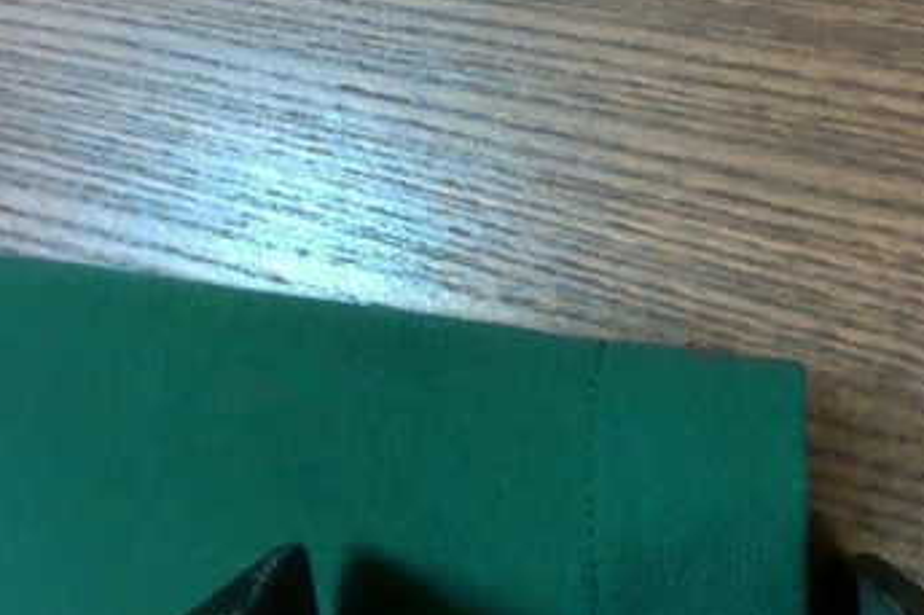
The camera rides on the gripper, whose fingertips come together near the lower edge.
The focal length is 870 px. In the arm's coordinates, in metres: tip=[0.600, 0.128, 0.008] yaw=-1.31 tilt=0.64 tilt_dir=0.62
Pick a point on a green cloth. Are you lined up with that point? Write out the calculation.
Green cloth: pixel (47, 436)
Where the gripper would land if lowered vertically: (606, 577)
Error right in the picture ≈ -0.090 m
Error up in the picture ≈ 0.015 m
Picture right, in the arm's axes = (cos(yaw), sin(yaw)) = (cos(-1.31), sin(-1.31)) = (0.258, -0.966)
Picture up, in the arm's axes = (-sin(yaw), cos(yaw)) = (0.966, 0.258)
Move = error right × picture right + error up × picture up = -0.090 × (0.258, -0.966) + 0.015 × (0.966, 0.258) = (-0.009, 0.091) m
Goal = tip + move = (0.600, 0.128) + (-0.009, 0.091) = (0.591, 0.219) m
Distance to move = √((-0.009)² + 0.091²) = 0.091 m
Lined up (within 0.02 m)? 0.091 ≥ 0.02, so no
